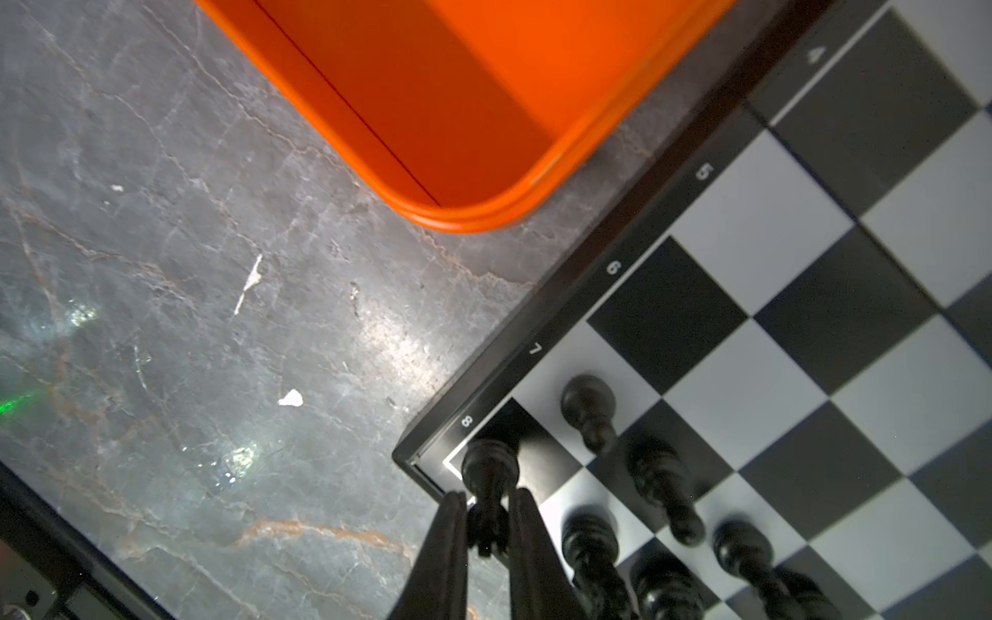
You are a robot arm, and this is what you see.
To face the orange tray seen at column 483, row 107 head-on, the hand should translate 0.1 centimeters to the right and 9.1 centimeters up.
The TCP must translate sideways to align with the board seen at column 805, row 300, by 8.7 centimeters to the right.
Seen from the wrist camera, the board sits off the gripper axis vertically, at 4.7 centimeters up.
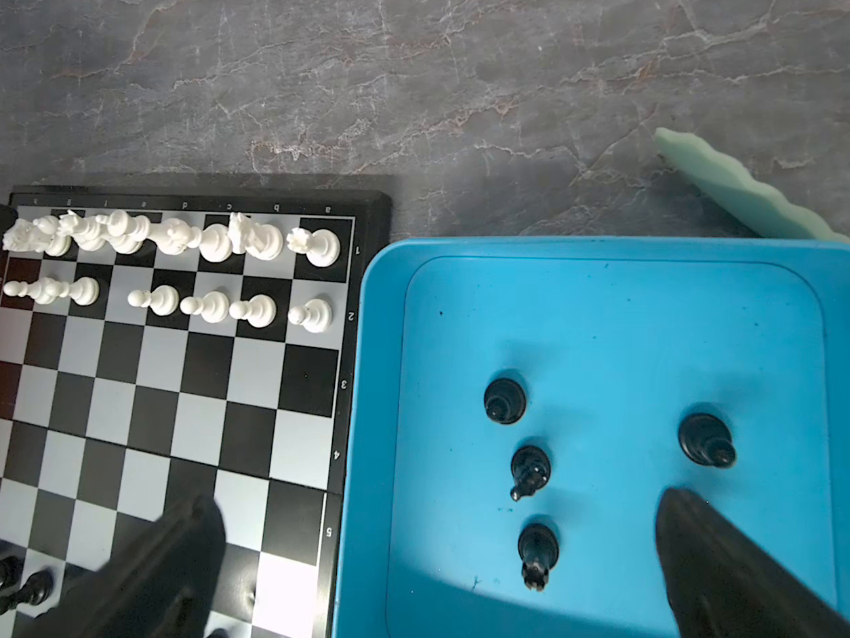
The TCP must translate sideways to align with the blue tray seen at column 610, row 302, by 8.2 centimeters to the right.
